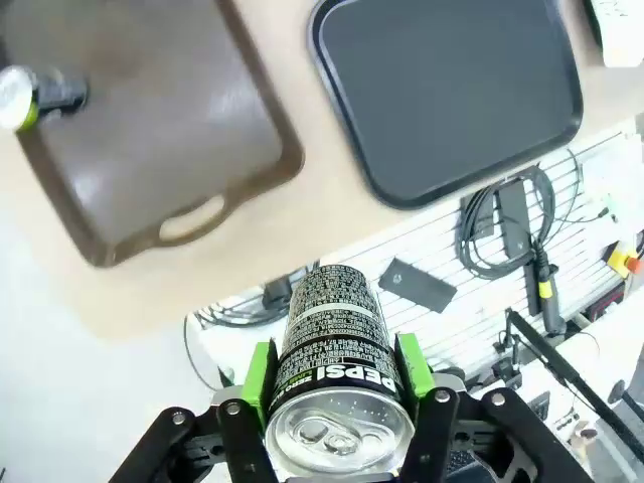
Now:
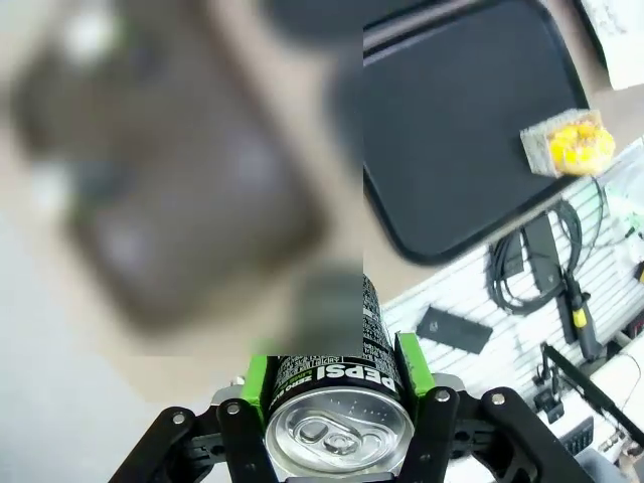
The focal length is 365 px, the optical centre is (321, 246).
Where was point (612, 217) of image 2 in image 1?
[586, 196]
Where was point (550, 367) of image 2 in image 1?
[513, 335]
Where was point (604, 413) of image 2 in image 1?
[568, 384]
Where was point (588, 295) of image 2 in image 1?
[555, 268]
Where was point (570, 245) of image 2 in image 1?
[542, 215]
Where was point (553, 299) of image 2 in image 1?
[521, 267]
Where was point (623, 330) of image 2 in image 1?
[583, 312]
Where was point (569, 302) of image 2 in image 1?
[536, 272]
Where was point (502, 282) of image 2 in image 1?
[471, 242]
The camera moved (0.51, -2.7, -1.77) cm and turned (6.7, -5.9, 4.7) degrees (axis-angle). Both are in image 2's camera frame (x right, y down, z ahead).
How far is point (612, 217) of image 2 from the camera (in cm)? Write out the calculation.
In image 1: (586, 196)
Lens distortion: too large to triangulate
Depth by eye: about 61.9 cm
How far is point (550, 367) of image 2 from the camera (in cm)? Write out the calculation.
In image 1: (513, 335)
Lens distortion: too large to triangulate
Depth by eye: about 62.7 cm
